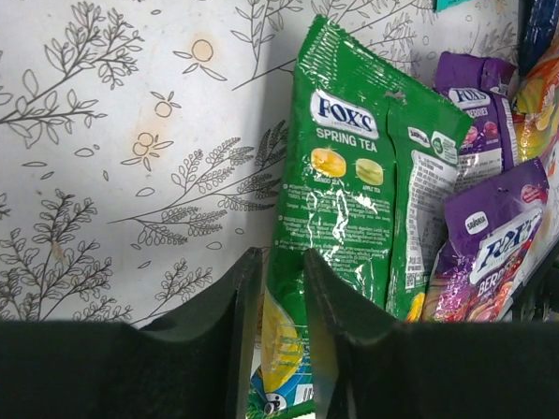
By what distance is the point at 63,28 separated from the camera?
110mm

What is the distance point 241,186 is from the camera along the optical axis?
0.515 ft

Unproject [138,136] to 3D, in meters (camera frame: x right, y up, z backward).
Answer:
(-0.049, 0.026, -0.128)

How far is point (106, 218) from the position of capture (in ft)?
0.412

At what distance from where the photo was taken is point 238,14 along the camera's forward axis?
144mm

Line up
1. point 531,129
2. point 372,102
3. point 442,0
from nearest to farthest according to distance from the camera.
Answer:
point 372,102, point 442,0, point 531,129

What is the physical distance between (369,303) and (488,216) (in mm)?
166

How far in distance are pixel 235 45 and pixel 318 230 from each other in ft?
0.268

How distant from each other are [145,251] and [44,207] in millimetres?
36

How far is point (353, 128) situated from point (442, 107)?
0.257 feet

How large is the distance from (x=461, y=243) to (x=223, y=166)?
138 millimetres

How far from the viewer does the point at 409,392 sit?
0.030m

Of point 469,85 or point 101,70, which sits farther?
point 469,85

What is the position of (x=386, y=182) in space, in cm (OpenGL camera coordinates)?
(5.0, 1.3, -17.0)

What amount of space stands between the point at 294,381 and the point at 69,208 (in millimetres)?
108

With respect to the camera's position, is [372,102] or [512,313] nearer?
[372,102]

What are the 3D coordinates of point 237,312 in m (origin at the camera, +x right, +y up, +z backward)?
(-0.010, -0.024, -0.086)

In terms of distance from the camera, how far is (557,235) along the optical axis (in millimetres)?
480

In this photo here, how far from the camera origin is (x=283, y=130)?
0.547ft

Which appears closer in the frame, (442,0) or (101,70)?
(101,70)

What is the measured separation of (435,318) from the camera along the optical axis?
0.710ft

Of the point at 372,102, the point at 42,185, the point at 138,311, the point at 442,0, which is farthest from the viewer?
the point at 442,0

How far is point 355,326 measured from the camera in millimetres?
72
